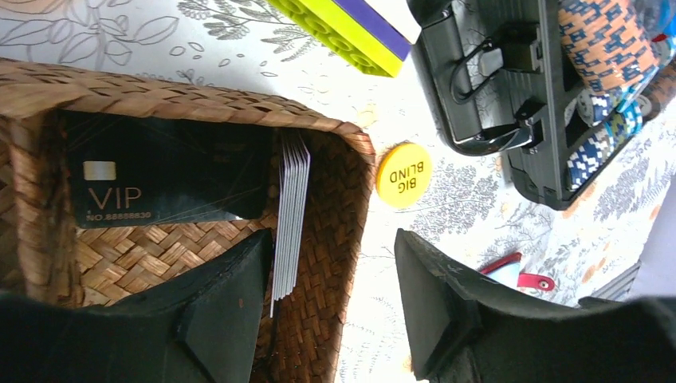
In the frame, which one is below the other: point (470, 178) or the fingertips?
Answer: The fingertips
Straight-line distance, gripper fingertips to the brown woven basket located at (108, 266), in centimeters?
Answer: 11.8 cm
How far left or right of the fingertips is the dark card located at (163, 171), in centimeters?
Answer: Left by 7.9 cm
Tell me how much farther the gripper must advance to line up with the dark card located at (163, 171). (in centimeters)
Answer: 2.8 cm
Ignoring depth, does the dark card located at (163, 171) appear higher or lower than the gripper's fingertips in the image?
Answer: Higher
